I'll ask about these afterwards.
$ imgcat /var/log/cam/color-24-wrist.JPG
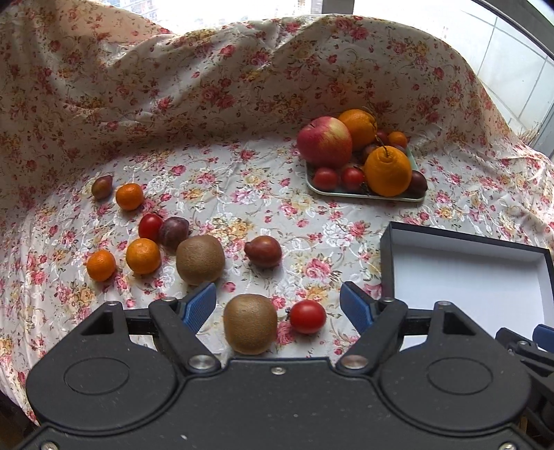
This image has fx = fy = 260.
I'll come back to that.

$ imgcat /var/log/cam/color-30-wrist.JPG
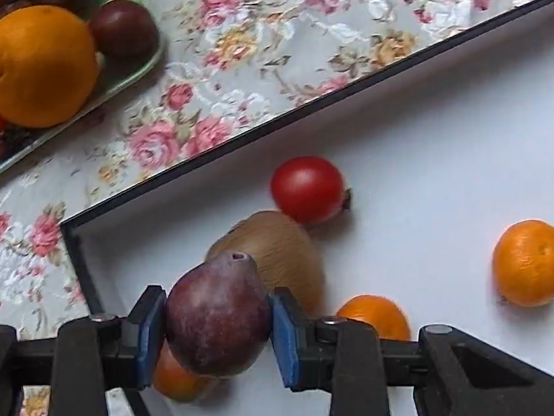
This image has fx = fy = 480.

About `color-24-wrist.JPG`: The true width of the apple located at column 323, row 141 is 7.8 cm.
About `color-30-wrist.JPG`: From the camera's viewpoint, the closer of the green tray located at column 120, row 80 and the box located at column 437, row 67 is the box.
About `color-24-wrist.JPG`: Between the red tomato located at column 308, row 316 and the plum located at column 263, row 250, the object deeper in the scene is the plum.
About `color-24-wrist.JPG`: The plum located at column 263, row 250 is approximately 3.7 cm in width.
